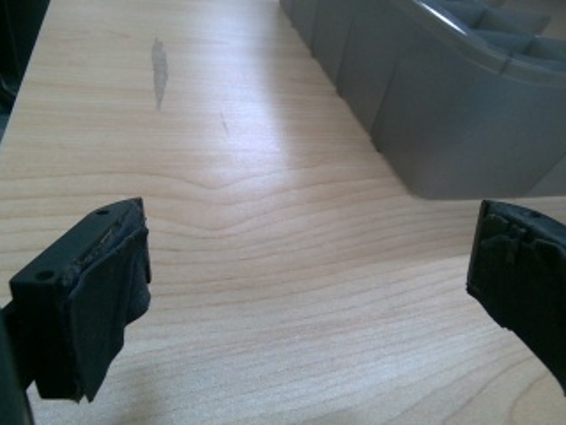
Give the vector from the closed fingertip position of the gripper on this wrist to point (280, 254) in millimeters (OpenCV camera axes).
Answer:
(-7, 10, 44)

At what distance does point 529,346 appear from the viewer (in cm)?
8.1

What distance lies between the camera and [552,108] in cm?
16.5

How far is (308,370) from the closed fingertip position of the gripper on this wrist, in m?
0.05

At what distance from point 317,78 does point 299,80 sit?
1.5cm

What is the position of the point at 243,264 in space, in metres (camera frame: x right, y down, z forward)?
(-0.016, 0.020, 0.150)

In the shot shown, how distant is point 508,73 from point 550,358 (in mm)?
107

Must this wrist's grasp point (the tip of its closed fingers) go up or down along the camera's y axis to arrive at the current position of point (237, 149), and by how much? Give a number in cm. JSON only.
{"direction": "up", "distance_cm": 4.0}

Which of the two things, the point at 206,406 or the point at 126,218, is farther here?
the point at 206,406

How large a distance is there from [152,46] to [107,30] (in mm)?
36

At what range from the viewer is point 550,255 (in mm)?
75

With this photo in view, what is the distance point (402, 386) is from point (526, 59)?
0.410 feet

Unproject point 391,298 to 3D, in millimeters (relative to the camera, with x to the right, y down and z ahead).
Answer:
(43, 34, 154)

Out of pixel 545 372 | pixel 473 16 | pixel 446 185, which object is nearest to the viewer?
pixel 545 372

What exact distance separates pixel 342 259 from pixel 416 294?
3.3cm

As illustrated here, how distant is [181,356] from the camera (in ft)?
0.40

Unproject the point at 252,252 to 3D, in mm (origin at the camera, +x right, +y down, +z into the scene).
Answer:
(-13, 16, 155)

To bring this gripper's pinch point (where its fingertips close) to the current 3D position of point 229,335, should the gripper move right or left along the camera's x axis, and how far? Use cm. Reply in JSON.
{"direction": "left", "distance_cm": 2.4}

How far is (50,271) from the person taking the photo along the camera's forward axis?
0.201ft

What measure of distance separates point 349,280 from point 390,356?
32 mm

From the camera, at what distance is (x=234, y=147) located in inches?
7.92

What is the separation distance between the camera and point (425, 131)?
0.18 meters

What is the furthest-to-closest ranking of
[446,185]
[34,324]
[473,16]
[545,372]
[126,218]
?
[473,16] > [446,185] > [545,372] > [126,218] > [34,324]

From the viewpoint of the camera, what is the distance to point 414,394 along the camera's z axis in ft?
0.42

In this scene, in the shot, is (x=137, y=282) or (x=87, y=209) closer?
(x=137, y=282)

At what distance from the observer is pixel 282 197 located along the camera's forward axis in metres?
0.18

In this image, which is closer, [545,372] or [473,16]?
[545,372]
